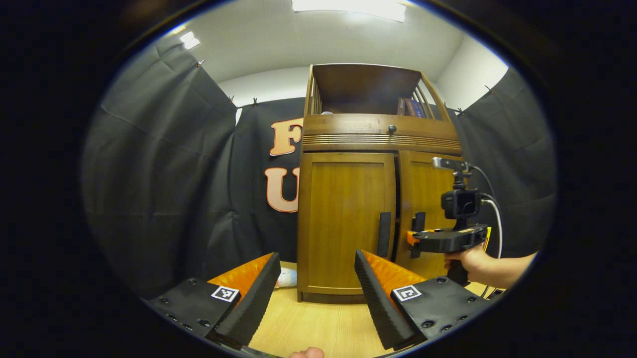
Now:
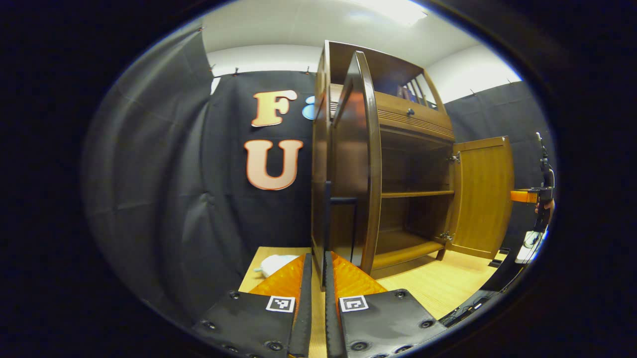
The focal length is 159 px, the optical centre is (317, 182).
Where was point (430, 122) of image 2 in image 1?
[422, 135]
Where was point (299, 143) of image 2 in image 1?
hidden
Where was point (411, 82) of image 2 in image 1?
[415, 91]
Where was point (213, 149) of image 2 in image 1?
[239, 175]
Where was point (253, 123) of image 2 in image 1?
[270, 152]
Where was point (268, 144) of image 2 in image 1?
[284, 171]
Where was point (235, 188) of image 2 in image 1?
[258, 208]
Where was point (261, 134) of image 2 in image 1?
[278, 162]
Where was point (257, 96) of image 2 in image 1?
[273, 126]
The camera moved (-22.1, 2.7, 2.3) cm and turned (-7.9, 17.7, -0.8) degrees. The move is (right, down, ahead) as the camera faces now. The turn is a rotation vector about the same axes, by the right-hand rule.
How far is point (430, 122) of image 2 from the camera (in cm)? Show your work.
Same point in image 1: (422, 135)
Lens distortion: too large to triangulate
Depth ≈ 46.4 cm
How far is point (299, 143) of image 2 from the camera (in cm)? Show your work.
Same point in image 1: hidden, so can't triangulate
Depth ≈ 84.6 cm
